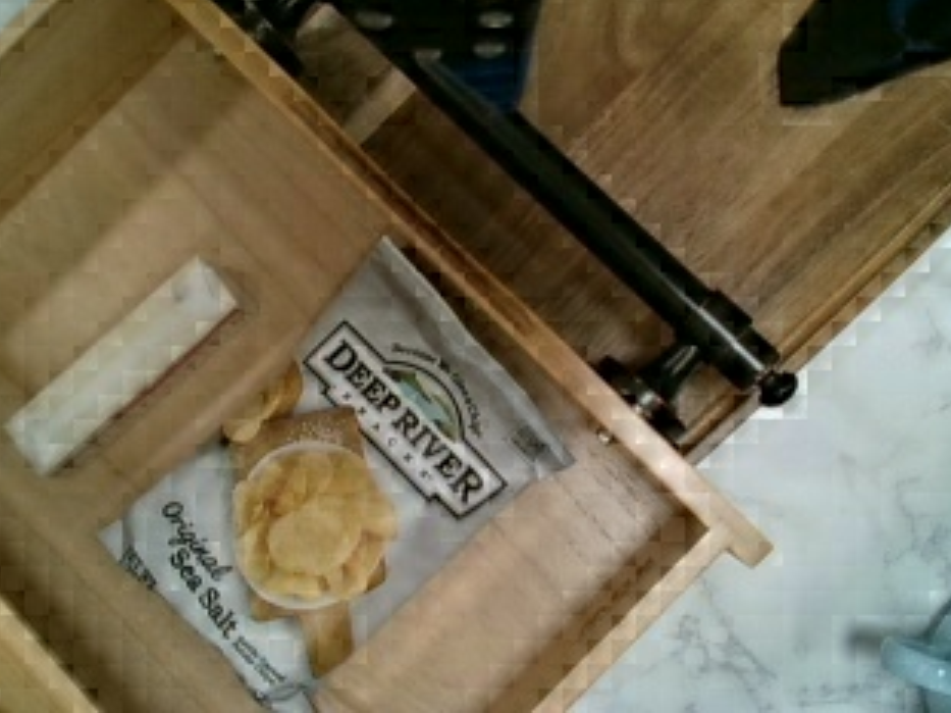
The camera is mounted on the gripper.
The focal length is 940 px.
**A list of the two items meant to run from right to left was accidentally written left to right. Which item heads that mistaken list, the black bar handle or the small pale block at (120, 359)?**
the small pale block

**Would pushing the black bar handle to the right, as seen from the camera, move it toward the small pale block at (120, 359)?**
no

